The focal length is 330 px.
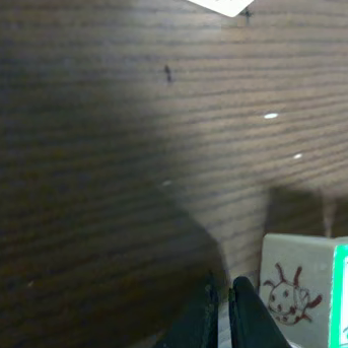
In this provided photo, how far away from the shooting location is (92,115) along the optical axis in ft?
0.298

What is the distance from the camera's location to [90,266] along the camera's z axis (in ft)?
0.289

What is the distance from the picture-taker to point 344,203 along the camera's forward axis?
0.124 m

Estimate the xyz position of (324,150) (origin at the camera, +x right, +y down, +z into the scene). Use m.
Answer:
(0.059, -0.009, 0.122)

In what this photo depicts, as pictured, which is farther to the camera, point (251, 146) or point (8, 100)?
point (251, 146)

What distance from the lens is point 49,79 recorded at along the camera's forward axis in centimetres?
8.8

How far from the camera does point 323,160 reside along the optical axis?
4.76 inches

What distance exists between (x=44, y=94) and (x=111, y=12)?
0.030m

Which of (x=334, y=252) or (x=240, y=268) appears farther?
(x=240, y=268)

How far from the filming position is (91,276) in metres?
0.088

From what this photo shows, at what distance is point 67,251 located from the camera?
0.283 ft

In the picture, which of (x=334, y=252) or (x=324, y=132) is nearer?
(x=334, y=252)

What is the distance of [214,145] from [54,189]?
0.047 m

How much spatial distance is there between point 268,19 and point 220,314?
0.102 m

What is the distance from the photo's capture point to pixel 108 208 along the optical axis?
0.091 metres

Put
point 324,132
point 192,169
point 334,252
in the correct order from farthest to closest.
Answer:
point 324,132 → point 192,169 → point 334,252

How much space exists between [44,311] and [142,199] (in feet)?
0.118

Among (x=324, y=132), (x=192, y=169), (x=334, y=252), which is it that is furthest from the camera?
(x=324, y=132)

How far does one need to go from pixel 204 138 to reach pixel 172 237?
0.032 meters

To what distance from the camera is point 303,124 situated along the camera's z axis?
0.119 m

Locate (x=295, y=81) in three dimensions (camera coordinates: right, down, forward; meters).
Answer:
(0.046, -0.035, 0.118)

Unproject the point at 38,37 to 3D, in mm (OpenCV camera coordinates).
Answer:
(-33, -34, 88)
